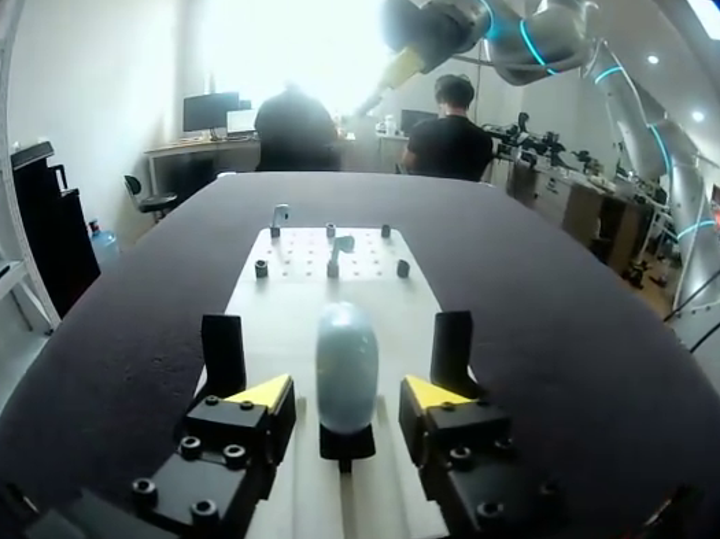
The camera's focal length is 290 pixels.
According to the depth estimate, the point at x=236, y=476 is 0.05 metres from the camera.
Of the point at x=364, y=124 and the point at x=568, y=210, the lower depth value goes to the point at x=568, y=210.
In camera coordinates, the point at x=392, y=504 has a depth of 0.09 metres.
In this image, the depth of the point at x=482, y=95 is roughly 2.37 metres.
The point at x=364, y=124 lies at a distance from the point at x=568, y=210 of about 1.67 metres.
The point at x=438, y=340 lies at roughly 0.14 metres from the camera.
